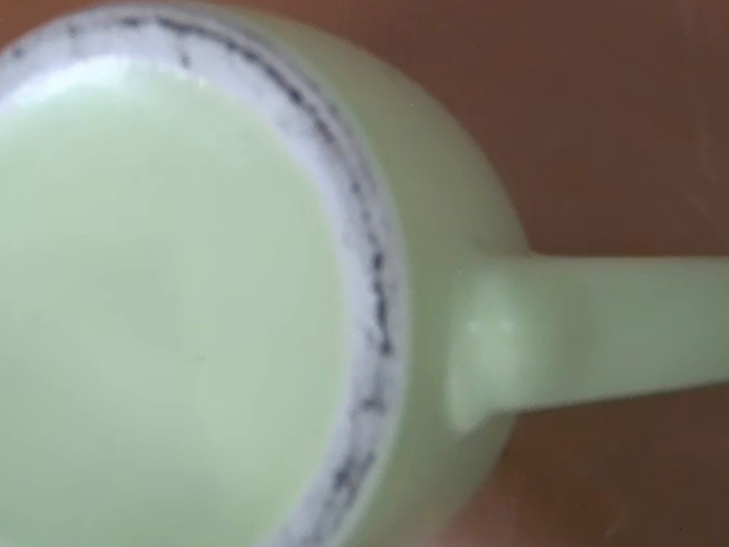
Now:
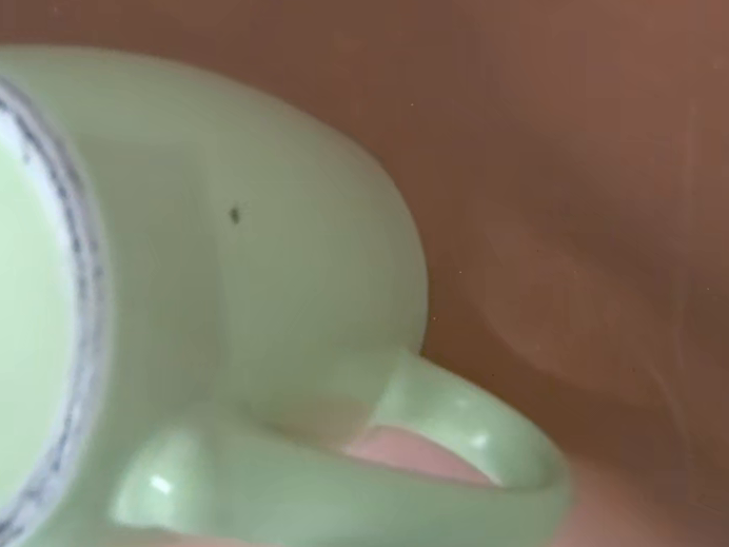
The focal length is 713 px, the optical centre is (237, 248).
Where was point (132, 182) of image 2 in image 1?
moved
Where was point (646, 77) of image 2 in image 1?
out of view
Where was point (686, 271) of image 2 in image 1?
[702, 93]
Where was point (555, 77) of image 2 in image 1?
out of view
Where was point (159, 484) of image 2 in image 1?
moved
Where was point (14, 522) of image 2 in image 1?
moved
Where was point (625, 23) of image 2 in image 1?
out of view
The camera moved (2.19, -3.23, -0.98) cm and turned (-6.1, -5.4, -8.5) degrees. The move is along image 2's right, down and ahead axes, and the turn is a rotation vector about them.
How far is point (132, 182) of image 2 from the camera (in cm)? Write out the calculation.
Match in image 1: it moved, so can't triangulate
Depth ≈ 7.8 cm
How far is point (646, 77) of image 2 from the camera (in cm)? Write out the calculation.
Match in image 1: out of view, so can't triangulate
Depth ≈ 14.2 cm
